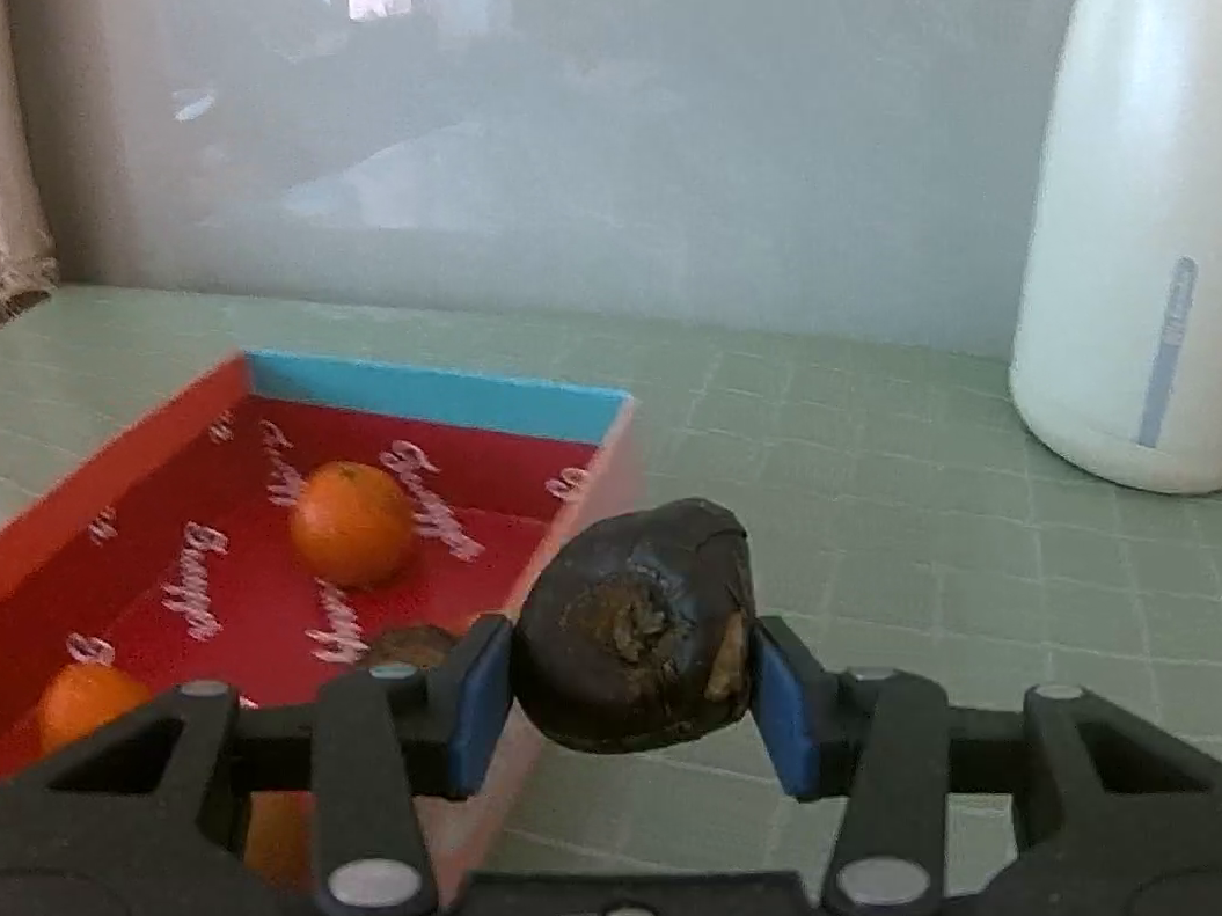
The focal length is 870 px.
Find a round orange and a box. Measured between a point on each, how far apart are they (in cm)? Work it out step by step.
Round orange: pixel (352, 521), depth ~ 26.8 cm
Box: pixel (160, 568), depth ~ 28.2 cm
Difference across the image ~ 8.6 cm
Depth difference = 28.2 - 26.8 = 1.4 cm
Distance = sqrt(difference across the image**2 + depth difference**2) = sqrt(8.6**2 + 1.4**2) = 8.7 cm
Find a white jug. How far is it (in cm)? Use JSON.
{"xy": [1183, 181], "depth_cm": 25.9}
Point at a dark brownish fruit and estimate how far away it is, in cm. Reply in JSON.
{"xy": [629, 646], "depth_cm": 11.3}
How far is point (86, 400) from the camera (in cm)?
41.5
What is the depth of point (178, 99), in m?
0.534
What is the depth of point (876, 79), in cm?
39.5
